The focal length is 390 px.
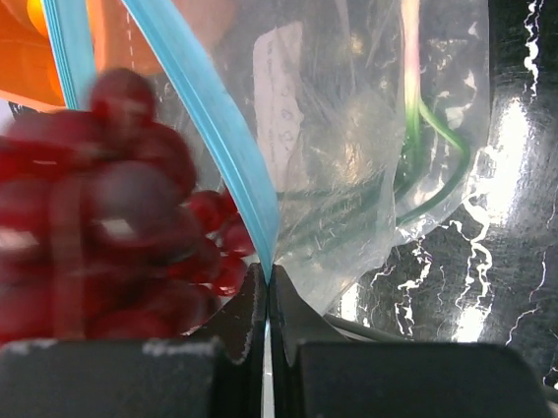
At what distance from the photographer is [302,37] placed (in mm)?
303

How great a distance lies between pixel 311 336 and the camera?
7.8 cm

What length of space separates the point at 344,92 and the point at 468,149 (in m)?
0.110

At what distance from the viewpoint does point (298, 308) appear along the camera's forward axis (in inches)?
3.74

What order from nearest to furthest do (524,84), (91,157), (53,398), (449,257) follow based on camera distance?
(53,398) < (91,157) < (524,84) < (449,257)

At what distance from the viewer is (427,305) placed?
0.400 m

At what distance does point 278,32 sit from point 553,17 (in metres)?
0.186

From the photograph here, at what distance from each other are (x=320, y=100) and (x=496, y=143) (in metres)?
0.141

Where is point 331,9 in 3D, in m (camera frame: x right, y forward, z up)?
(0.039, 0.295, 0.151)

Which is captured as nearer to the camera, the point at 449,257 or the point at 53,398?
the point at 53,398

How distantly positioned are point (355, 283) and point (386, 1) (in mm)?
280

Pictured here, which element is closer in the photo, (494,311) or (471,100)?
(471,100)

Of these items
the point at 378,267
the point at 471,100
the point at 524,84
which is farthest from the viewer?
the point at 378,267

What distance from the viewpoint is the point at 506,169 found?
30.7 cm

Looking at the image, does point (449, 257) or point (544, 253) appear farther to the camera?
point (449, 257)

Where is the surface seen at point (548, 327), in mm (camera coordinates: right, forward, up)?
(244, 346, -107)

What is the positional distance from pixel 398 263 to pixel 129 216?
0.329m

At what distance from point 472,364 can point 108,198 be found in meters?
0.108

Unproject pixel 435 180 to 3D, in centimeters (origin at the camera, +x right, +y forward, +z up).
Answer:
(13.3, 33.1, 2.4)

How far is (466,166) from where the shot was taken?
31.9 centimetres

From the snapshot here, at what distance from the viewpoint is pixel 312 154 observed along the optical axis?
30.5cm

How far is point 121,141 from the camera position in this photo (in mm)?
129

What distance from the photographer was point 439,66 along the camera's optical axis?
0.969 ft
